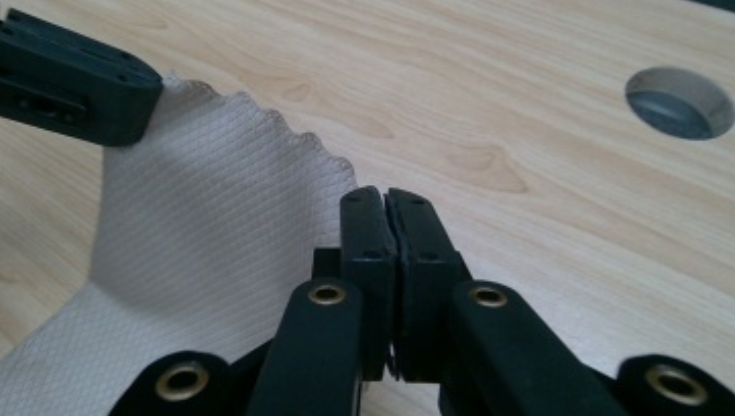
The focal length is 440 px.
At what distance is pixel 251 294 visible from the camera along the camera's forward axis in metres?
0.133

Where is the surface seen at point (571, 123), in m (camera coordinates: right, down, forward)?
(0.100, -0.042, 0.223)

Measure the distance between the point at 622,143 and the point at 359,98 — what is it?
12.9cm

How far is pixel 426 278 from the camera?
74 millimetres

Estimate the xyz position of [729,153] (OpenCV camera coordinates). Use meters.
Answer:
(0.167, -0.025, 0.212)

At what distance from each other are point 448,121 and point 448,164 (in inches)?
1.05

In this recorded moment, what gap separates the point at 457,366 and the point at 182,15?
0.922 ft

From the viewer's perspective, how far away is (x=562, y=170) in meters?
0.208

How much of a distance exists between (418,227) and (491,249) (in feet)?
0.376

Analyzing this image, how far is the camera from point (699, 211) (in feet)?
0.645

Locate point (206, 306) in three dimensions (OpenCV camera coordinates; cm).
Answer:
(-5.3, 3.3, 14.3)

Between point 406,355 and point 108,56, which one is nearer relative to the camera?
point 406,355

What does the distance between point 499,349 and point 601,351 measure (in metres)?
0.132

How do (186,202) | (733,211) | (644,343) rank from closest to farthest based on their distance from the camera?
1. (186,202)
2. (644,343)
3. (733,211)

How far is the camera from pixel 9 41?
105 millimetres

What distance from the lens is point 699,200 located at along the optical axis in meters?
0.199

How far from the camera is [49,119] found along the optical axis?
117 mm

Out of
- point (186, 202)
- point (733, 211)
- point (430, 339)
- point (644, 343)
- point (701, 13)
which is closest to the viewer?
point (430, 339)

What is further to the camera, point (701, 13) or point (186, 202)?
point (701, 13)

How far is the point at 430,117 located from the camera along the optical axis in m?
0.226

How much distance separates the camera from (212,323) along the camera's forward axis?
14.7 cm

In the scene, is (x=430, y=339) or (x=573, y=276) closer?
(x=430, y=339)

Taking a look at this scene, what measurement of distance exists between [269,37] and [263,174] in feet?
0.579
